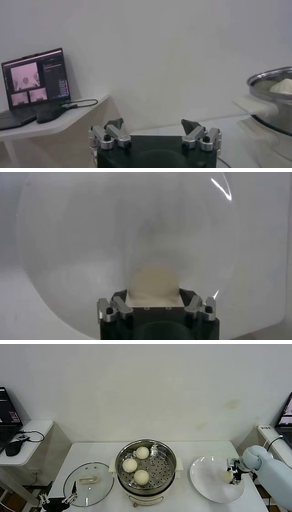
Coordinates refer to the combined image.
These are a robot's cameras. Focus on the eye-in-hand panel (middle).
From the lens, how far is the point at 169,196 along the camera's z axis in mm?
228

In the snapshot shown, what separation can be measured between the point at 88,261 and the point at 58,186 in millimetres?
101

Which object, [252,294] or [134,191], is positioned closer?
[134,191]

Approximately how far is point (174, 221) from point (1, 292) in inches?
10.10

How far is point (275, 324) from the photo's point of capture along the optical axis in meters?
0.332

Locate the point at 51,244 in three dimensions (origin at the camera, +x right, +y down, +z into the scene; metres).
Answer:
(-0.125, -0.019, 0.195)

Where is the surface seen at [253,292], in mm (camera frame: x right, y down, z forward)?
(216, 68, 301)

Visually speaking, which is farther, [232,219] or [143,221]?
[232,219]

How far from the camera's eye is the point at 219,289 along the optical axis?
0.901ft

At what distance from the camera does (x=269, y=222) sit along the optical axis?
0.954 feet

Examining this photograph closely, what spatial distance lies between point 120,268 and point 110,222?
68mm

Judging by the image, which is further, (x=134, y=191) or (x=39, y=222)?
(x=134, y=191)

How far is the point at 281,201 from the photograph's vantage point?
11.41 inches

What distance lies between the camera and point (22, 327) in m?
0.202

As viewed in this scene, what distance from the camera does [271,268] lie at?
1.009 ft

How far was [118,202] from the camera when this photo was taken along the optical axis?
0.212m

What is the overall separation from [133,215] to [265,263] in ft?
0.920
